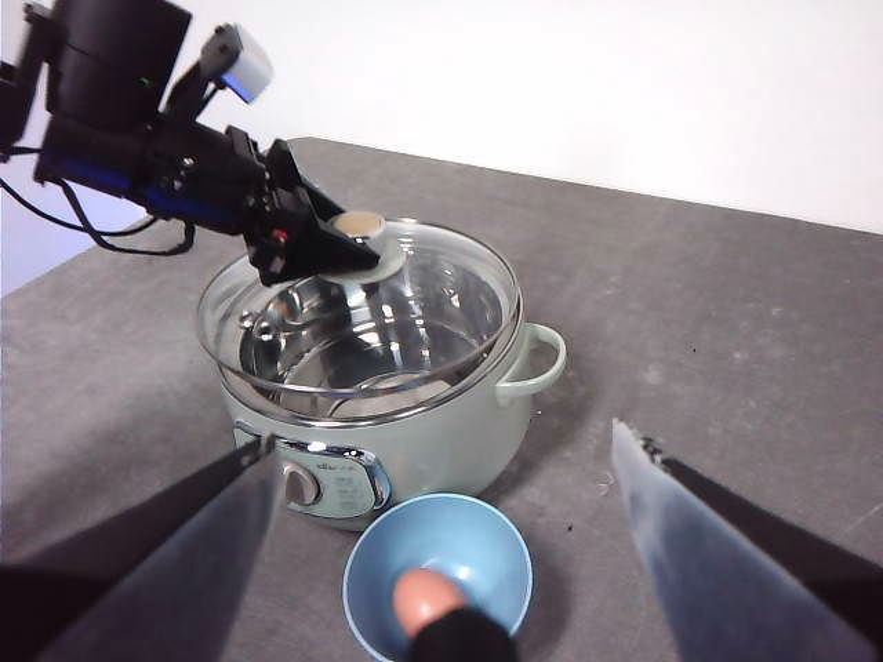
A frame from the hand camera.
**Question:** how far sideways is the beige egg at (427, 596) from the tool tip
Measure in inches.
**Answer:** About 0.6 inches to the left, I think.

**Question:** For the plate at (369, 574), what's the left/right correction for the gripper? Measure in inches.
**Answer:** 2.2 inches to the left to line up with the plate at (369, 574).

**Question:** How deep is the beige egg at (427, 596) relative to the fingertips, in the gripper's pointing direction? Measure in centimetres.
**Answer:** Close to 19.5 centimetres.

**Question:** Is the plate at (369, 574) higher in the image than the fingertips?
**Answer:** No.

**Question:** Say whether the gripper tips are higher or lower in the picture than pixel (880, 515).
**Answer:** In the picture, the gripper tips appear higher than pixel (880, 515).

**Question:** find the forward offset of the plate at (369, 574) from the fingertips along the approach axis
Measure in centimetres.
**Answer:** 21.3 centimetres or so.

